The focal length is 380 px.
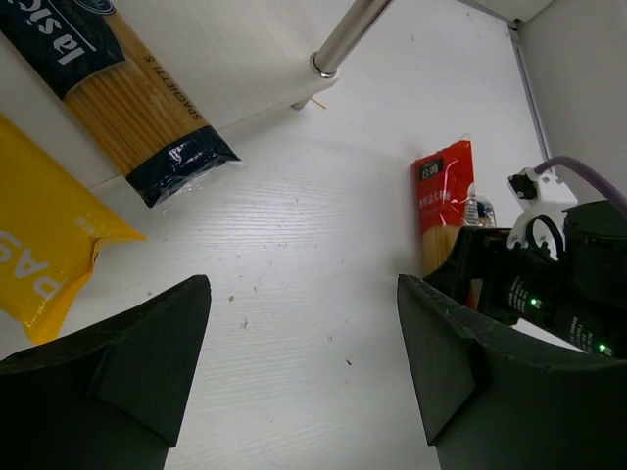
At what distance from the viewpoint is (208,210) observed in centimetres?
36.4

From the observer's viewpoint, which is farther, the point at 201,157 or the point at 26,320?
the point at 201,157

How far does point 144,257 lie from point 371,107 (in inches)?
13.26

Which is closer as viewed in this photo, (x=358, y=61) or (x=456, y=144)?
(x=456, y=144)

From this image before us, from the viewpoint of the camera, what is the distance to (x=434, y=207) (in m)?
0.47

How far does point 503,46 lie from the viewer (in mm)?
702

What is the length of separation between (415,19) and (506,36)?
0.786 ft

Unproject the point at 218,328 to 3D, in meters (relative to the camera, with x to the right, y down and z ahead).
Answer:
(-0.087, 0.079, 0.342)

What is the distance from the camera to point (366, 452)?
1.238 feet

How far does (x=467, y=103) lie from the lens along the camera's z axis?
603mm

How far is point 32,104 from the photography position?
0.25m

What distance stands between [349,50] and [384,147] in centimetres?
15.6

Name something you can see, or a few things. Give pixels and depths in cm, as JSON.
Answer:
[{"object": "silver shelf leg", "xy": [349, 34], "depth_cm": 34.2}, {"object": "red-ended bag", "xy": [443, 211], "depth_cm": 45.7}]

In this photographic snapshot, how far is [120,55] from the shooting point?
261 mm

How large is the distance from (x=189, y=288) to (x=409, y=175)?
42.2 cm

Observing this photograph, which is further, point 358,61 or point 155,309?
point 358,61

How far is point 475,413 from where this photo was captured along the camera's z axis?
0.08 meters

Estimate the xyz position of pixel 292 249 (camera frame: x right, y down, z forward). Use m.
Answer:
(-0.025, 0.009, 0.396)
